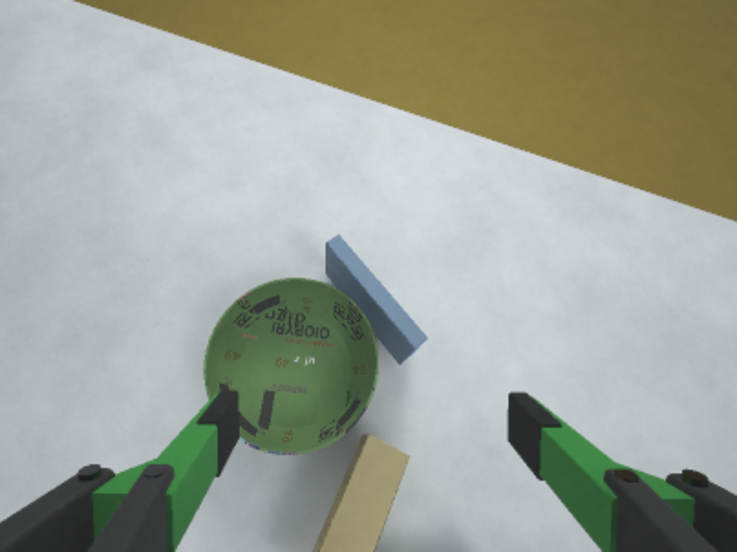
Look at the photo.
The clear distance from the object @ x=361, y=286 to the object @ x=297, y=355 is 0.5 centimetres.
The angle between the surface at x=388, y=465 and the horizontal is 0°.
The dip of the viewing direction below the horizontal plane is 67°.
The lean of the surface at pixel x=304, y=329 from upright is 90°.
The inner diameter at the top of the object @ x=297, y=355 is 10.9 centimetres.
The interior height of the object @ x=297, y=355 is 3.3 centimetres.
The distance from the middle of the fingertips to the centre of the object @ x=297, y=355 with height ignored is 5.6 centimetres.
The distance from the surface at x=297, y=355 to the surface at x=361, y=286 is 7.6 centimetres.
